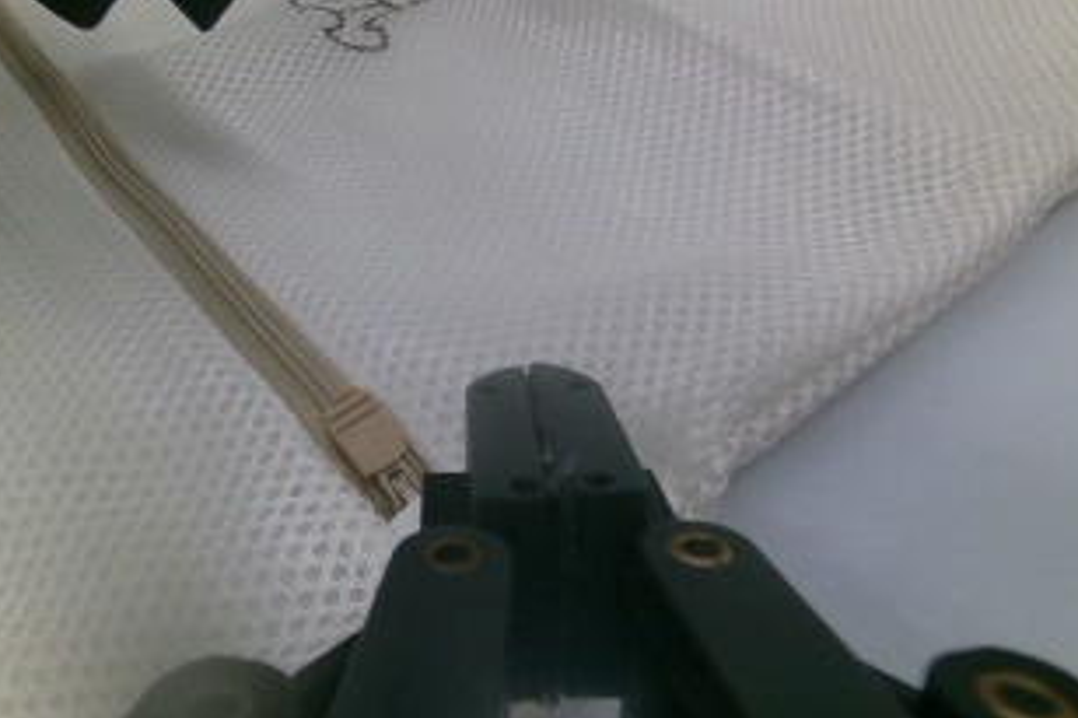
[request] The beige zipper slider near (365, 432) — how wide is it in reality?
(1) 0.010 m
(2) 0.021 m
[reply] 1
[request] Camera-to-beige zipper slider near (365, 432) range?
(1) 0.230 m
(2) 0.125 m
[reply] 2
